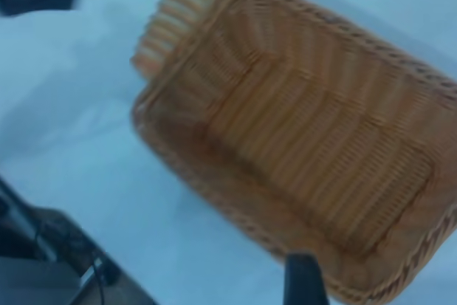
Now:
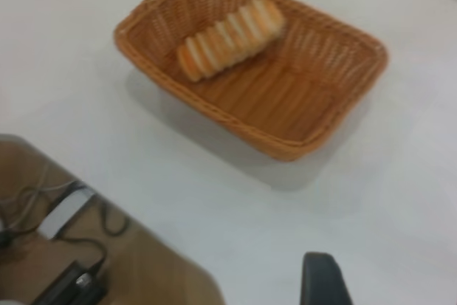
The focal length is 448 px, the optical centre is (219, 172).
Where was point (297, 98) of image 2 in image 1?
[380, 166]
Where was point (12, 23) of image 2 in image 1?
[49, 62]
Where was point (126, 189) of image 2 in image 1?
[167, 285]
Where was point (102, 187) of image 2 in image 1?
[143, 281]
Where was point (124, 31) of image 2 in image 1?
[143, 107]
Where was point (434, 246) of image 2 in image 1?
out of view
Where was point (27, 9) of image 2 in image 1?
[63, 42]
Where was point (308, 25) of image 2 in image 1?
[396, 71]
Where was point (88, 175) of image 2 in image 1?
[129, 264]
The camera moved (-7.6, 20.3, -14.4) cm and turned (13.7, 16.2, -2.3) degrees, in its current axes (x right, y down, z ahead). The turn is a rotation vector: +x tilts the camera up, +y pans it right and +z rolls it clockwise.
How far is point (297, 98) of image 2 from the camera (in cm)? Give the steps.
Match in image 1: (380, 166)
Lens distortion: small
Corrected for the turn = (380, 166) rotated by (-13.7, -16.2, 2.3) degrees = (247, 277)
Shift in y = 277 - 98 = 179 px
Pixels from centre = 277 - 172 = 105 px
Depth = (focal length * move down - pixels from centre * move ahead) / shift = (448 * 20.3 - 105 * (-14.4)) / 179 = (9094.4 - (-1512)) / 179 = 10606.4 / 179 = 59.3 cm
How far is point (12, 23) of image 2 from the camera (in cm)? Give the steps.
Match in image 1: (49, 62)
Lens distortion: small
Corrected for the turn = (49, 62) rotated by (-13.7, -16.2, 2.3) degrees = (-106, 153)
Shift in y = 153 - 23 = 130 px
Pixels from centre = 153 - 172 = -19 px
Depth = (focal length * move down - pixels from centre * move ahead) / shift = (448 * 20.3 - (-19) * (-14.4)) / 130 = (9094.4 - 273.6) / 130 = 8820.8 / 130 = 67.9 cm
